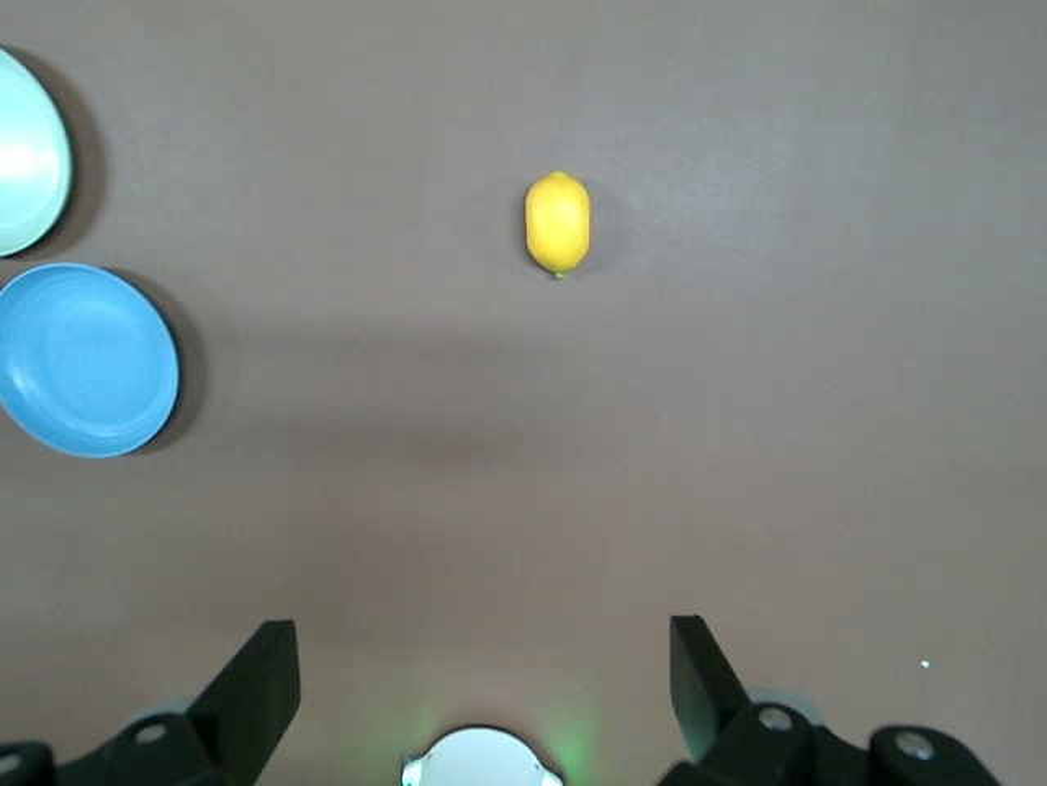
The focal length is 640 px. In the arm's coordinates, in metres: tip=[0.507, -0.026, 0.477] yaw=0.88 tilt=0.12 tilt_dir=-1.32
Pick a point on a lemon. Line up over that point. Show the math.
Lemon: pixel (558, 221)
Going straight down, the gripper lands at: (546, 352)
Offset right in the picture ≈ 0.012 m
Offset up in the picture ≈ 0.123 m
Picture right, in the arm's axes = (cos(yaw), sin(yaw)) = (cos(0.88), sin(0.88)) = (0.637, 0.771)
Picture up, in the arm's axes = (-sin(yaw), cos(yaw)) = (-0.771, 0.637)
Move = offset right × picture right + offset up × picture up = 0.012 × (0.637, 0.771) + 0.123 × (-0.771, 0.637) = (-0.087, 0.088) m
Target = tip + move = (0.507, -0.026) + (-0.087, 0.088) = (0.420, 0.062) m
Distance to move = √((-0.087)² + 0.088²) = 0.124 m
Lined up before moving (within 0.02 m)? 0.124 ≥ 0.02, so no
